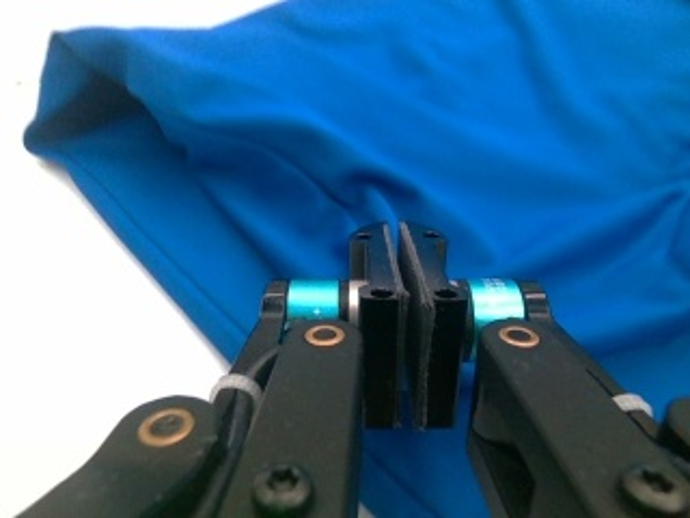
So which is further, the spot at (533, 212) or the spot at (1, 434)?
The spot at (533, 212)
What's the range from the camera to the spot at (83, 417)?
Roughly 11.0cm
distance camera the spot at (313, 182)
Roughly 14.8cm
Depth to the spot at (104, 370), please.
Roughly 11.6cm
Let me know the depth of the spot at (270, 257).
Roughly 13.3cm
